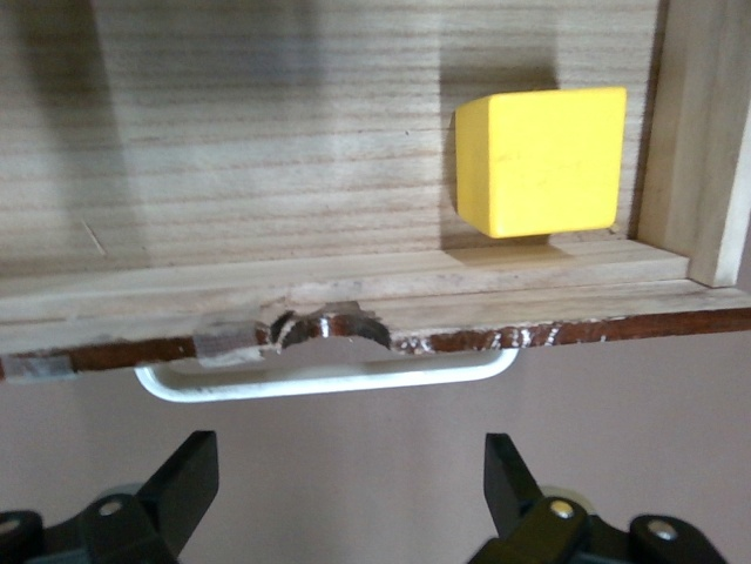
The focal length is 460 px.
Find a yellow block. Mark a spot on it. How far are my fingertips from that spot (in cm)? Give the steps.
Where the fingertips would meet: pixel (350, 459), depth ≈ 16.4 cm
Yellow block: pixel (538, 153), depth ≈ 15.9 cm
Forward = object depth − fingertip depth = 15.9 − 16.4 = -0.5 cm
Right of the fingertips ≈ 6.6 cm
Down from the fingertips ≈ -10.9 cm
Distance = √(forward² + right² + down²) = √((-0.5)² + 6.6² + (-10.9)²) = 12.8 cm
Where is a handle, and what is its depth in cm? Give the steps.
Location: (162, 381)
Edge pixels: (141, 385), (505, 369)
Size in the image = √((505 − 141)² + (385 − 369)²) = 364 px
Actual size ≈ 15.9 cm
Depth = focal length × actual size ÷ size in the image = 460 × 15.9 ÷ 364 = 20.1 cm
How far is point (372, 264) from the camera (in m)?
0.199
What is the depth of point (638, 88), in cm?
20.3
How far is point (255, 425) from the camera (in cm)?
36.4
